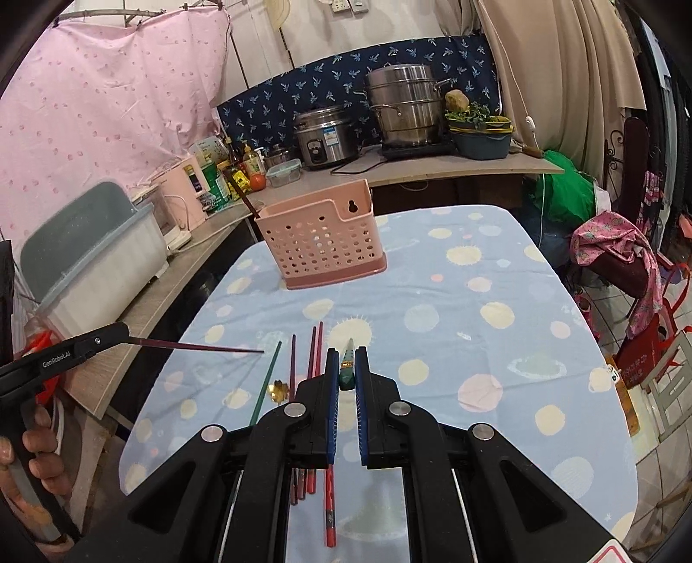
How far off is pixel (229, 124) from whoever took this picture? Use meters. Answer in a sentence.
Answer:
The z-distance from the camera to pixel (229, 124) is 1.183 m.
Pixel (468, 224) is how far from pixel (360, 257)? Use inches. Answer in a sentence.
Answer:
The Euclidean distance from pixel (360, 257) to pixel (468, 224) measures 9.7 in.
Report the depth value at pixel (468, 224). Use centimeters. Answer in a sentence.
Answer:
The range from the camera to pixel (468, 224) is 49.9 cm.
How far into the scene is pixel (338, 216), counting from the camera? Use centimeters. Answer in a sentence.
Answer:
Pixel (338, 216) has a depth from the camera of 39.0 cm.
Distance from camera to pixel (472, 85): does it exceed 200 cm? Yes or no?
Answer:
no
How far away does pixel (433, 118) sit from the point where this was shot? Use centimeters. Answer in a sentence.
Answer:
The distance from the camera to pixel (433, 118) is 80.1 cm.
